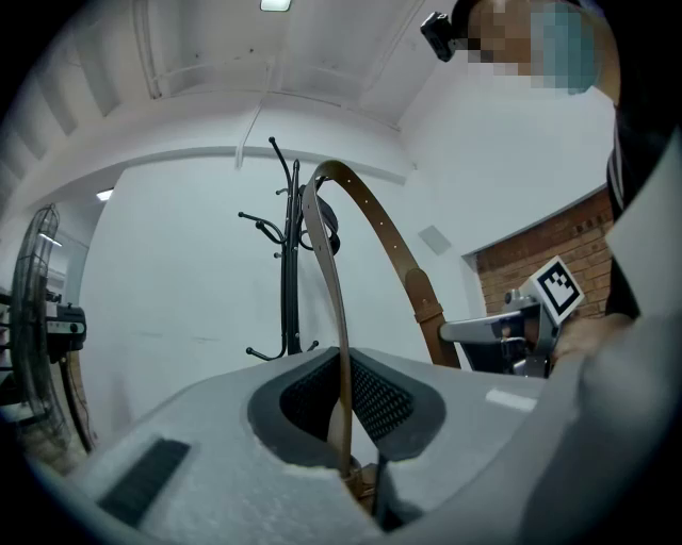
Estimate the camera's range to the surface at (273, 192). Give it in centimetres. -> about 82.6 centimetres
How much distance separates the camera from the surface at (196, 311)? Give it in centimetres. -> about 54.8 centimetres
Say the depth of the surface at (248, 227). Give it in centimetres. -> about 72.6 centimetres
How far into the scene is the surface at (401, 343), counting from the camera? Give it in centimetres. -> about 81.0 centimetres
